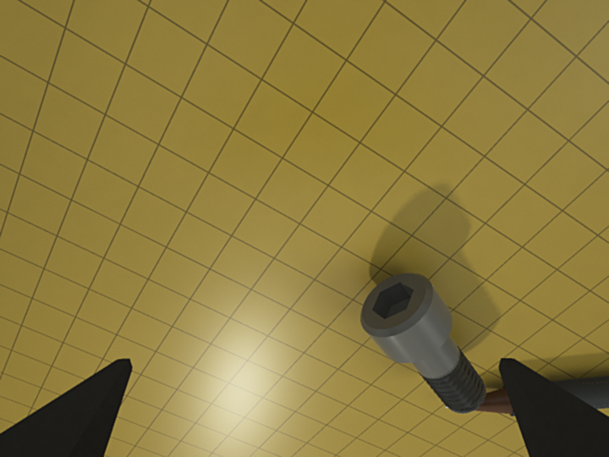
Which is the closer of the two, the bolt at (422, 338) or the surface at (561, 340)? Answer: the bolt at (422, 338)
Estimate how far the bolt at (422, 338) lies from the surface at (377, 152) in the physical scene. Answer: 6.8 centimeters
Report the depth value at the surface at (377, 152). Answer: 15.3 centimeters
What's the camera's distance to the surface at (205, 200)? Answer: 16.5 centimeters
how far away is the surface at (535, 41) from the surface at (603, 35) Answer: 2.0 centimeters
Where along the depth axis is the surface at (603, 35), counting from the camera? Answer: 13.1 centimeters
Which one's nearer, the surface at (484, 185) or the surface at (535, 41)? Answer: the surface at (535, 41)
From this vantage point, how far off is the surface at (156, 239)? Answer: 17.4 centimeters
